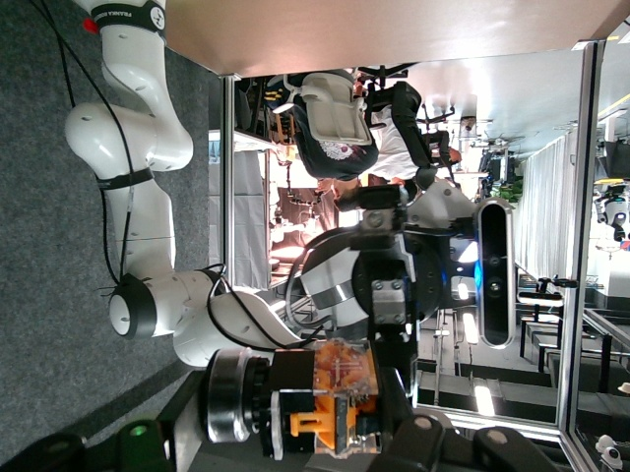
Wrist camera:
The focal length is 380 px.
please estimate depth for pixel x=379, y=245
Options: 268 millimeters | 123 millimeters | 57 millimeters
268 millimeters
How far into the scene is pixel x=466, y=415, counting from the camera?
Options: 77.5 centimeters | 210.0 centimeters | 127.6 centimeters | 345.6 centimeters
127.6 centimeters
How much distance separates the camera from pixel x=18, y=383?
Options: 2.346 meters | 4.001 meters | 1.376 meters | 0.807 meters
0.807 meters
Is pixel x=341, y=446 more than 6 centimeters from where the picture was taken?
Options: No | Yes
Yes
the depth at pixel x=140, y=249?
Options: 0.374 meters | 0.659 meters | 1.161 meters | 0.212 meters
0.659 meters
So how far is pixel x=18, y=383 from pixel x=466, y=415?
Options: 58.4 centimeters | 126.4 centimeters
126.4 centimeters
